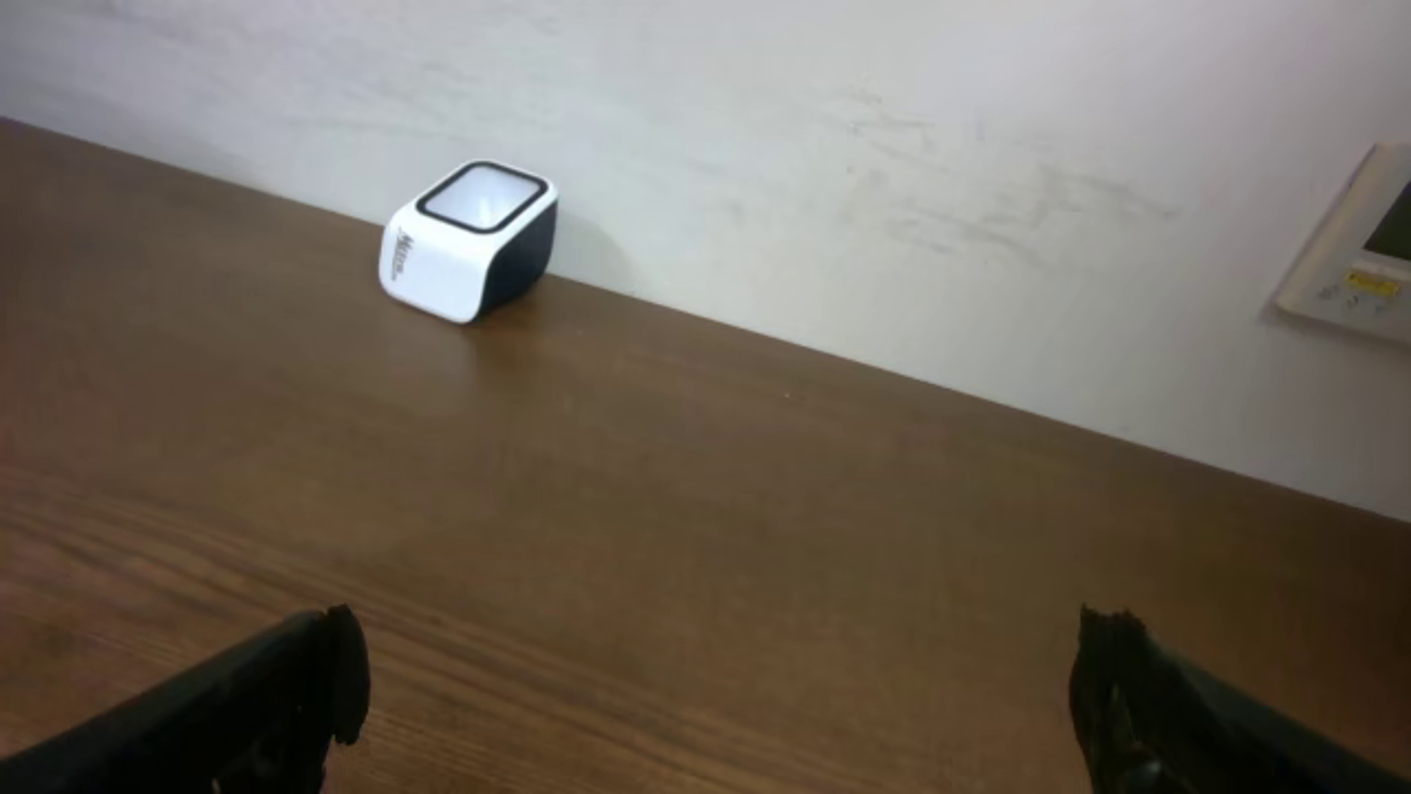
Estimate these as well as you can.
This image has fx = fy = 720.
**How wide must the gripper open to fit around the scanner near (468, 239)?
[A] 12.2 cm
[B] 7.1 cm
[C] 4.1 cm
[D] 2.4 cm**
[A] 12.2 cm

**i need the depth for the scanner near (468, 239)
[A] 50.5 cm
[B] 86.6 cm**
[A] 50.5 cm

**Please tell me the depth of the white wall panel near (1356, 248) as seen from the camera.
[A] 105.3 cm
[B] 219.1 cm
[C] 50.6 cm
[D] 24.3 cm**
[C] 50.6 cm

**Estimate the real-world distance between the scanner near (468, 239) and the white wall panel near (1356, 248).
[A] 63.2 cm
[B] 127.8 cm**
[A] 63.2 cm

